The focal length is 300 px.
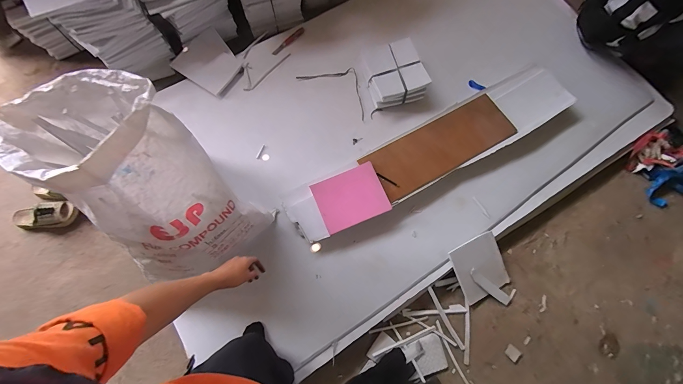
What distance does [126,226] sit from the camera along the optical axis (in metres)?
0.71

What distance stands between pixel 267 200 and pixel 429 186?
0.69 m

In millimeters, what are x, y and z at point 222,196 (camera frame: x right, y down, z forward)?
(-315, 13, 802)

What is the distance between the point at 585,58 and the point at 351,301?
162.3 centimetres

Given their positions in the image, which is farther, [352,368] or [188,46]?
[188,46]

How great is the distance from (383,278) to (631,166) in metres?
1.29

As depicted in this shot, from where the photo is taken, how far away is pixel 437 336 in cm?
117.2

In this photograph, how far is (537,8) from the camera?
5.067ft

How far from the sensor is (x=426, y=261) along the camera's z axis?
47.17 inches

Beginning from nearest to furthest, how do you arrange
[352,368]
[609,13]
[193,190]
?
[193,190] → [352,368] → [609,13]

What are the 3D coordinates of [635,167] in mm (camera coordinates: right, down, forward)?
(1371, -113, 1410)

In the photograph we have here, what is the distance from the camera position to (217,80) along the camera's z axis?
1.38 meters

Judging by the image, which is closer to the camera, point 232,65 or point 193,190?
point 193,190

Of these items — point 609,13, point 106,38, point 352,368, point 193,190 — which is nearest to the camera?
point 193,190

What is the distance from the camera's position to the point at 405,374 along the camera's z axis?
1.11 m

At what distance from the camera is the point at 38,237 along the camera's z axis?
1.24 m

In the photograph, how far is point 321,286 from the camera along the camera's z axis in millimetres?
1172

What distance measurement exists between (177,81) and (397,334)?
146.8 cm

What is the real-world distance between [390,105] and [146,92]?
1.02m

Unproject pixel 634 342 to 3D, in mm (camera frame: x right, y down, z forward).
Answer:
(1154, 590, 1191)

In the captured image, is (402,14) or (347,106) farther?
(402,14)

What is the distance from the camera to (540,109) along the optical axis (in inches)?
53.72

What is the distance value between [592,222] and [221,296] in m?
1.60
